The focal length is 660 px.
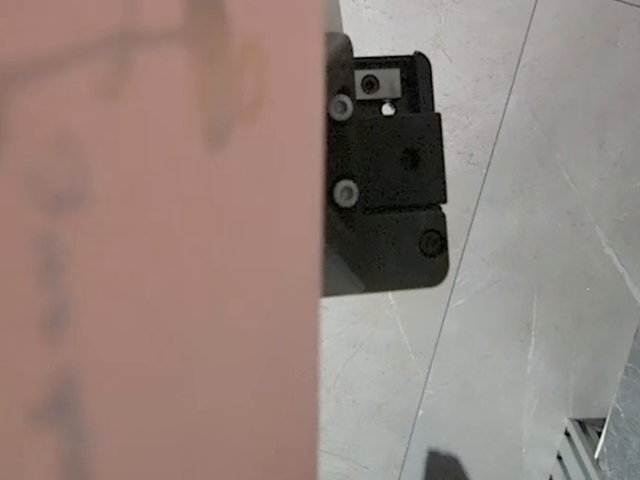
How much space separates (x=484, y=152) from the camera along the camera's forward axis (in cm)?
69.3

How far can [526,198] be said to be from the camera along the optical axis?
0.708 meters

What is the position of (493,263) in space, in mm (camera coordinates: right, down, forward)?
(193, 20, 735)

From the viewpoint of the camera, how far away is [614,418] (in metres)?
0.694

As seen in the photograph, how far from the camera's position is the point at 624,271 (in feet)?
2.383

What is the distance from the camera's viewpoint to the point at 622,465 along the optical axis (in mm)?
669

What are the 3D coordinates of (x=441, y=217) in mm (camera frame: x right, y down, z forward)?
(37, -8, 201)

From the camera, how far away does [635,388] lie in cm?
66.4

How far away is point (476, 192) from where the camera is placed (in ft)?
2.326

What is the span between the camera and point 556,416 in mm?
793

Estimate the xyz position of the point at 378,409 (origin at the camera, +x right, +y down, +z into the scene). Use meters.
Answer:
(0.070, 0.172, 0.801)

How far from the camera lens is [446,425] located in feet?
2.641
